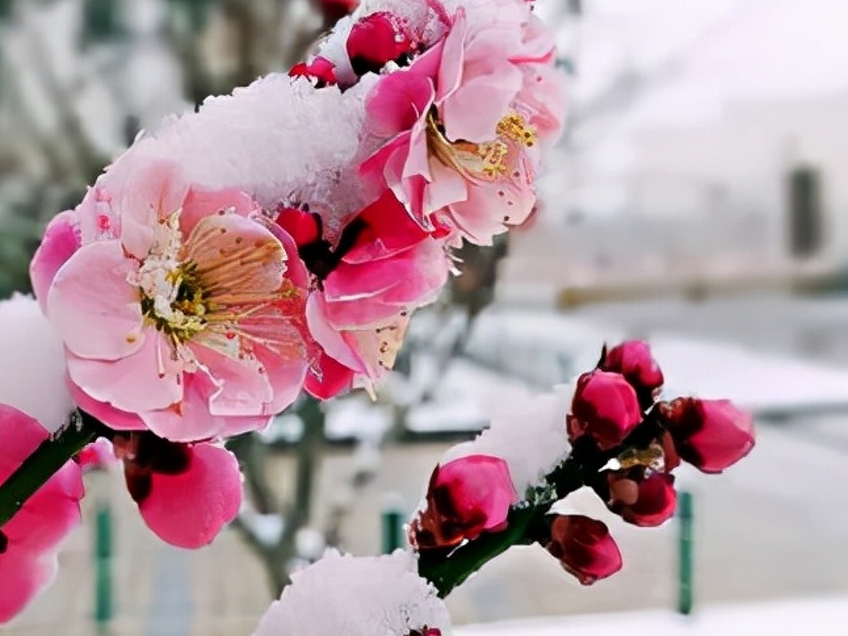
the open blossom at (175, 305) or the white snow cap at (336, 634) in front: open blossom
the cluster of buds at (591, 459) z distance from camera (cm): 15.0
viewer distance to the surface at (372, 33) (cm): 13.0
